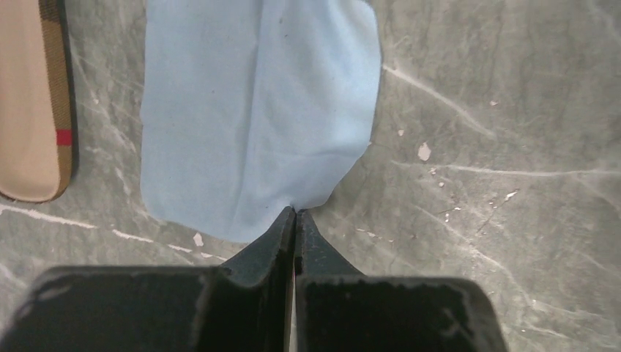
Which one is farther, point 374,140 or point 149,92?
point 149,92

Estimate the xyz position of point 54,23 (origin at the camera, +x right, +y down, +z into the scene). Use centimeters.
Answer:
(-14.3, -8.7, 17.5)

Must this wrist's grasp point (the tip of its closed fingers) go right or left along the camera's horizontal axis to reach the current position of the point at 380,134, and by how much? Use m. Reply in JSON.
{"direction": "right", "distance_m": 0.042}

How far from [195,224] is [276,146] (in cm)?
7.3

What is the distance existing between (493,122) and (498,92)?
0.01 metres

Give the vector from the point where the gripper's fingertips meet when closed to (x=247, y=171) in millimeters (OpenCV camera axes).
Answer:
(-30, -21, 31)

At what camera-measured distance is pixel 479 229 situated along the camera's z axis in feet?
0.53

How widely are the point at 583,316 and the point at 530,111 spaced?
108 millimetres

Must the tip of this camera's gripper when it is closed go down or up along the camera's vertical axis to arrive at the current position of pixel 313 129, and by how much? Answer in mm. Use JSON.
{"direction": "up", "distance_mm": 43}

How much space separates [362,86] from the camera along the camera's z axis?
0.515ft

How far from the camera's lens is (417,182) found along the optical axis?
16.2 cm

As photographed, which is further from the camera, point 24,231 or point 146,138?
point 24,231

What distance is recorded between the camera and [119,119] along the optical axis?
0.19 m

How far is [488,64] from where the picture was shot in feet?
0.48

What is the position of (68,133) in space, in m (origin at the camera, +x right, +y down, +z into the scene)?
(-0.145, -0.027, 0.188)

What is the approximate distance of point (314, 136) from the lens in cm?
16.7

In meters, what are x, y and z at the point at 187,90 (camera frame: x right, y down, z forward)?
(-0.069, -0.049, 0.178)

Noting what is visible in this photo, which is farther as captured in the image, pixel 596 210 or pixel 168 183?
pixel 168 183

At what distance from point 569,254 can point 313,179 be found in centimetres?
13.2

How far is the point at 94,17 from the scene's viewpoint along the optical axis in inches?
7.15

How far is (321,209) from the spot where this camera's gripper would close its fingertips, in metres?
0.03

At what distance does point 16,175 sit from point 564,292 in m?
0.33

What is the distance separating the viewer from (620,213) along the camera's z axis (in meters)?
0.15

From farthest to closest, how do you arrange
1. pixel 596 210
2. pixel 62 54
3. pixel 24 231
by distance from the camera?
pixel 24 231 > pixel 62 54 > pixel 596 210

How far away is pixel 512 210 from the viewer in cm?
15.6

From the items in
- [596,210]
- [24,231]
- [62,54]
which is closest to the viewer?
[596,210]

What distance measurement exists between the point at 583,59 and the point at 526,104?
1.09 inches
